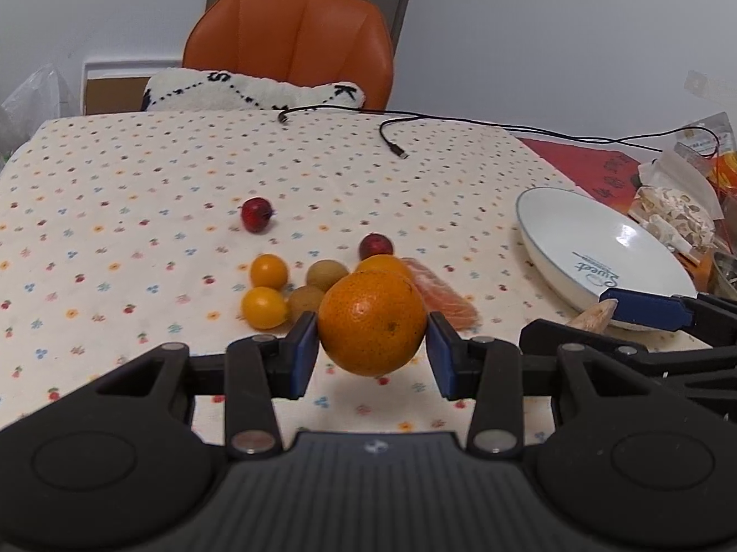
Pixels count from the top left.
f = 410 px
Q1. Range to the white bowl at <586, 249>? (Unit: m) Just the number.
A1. 0.390

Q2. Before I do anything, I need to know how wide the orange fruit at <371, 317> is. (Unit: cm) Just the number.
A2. 3.9

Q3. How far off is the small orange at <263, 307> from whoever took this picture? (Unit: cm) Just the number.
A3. 21.9

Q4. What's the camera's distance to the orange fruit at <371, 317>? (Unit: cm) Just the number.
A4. 13.6

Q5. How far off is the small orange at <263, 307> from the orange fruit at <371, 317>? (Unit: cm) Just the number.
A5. 10.4

